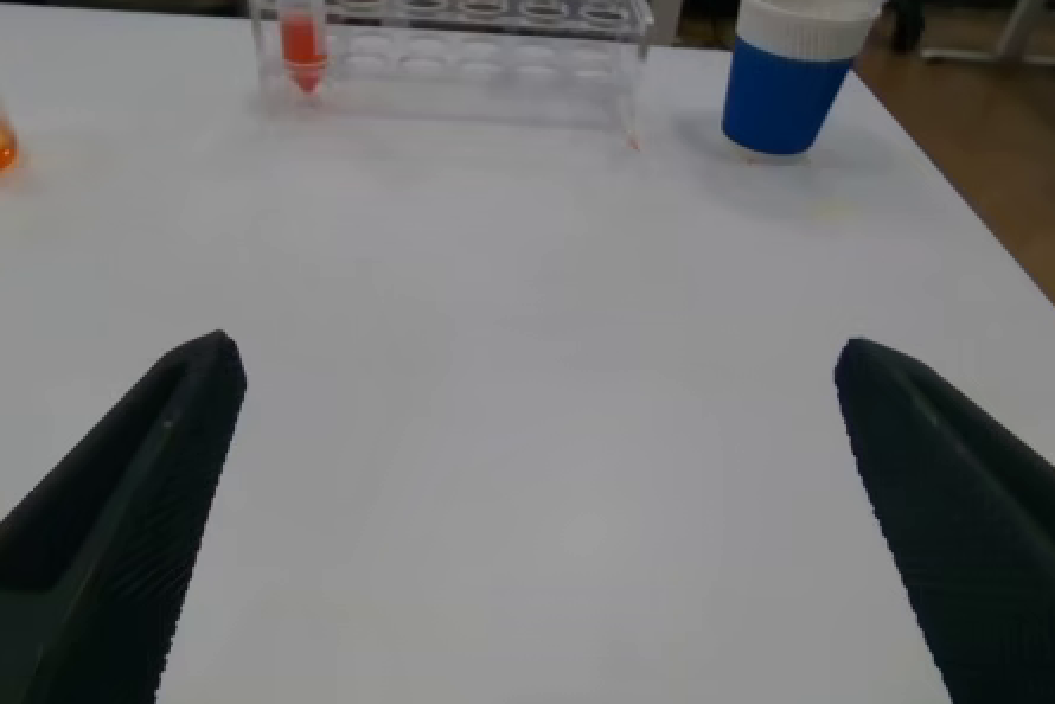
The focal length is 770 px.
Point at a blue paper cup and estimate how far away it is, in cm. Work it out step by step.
Location: (807, 17)
Opposite edges: (734, 58), (842, 75)
Size in pixels = sqrt((842 - 734)^2 + (75 - 58)^2) = 109 px
True size ≈ 6.2 cm
Depth = focal length * true size / size in pixels = 770 * 6.2 / 109 = 43.8 cm
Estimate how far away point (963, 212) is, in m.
0.464
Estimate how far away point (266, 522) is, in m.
0.274
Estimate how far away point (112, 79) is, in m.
0.526
